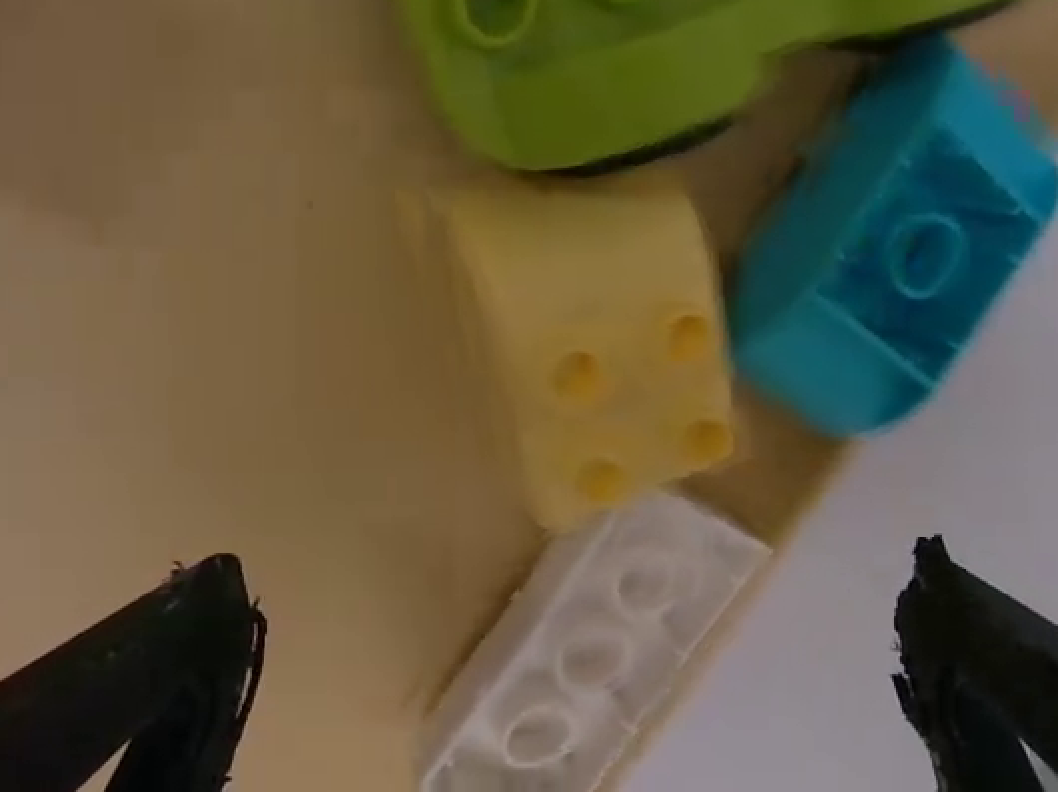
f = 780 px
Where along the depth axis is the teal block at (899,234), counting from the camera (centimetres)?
About 11.5 cm
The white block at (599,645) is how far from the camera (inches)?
About 5.1 in
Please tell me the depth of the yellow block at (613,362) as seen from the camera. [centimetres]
About 10.5 cm
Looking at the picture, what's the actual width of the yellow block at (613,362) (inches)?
About 1.4 in
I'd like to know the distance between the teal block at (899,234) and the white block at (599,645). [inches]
About 3.2 in
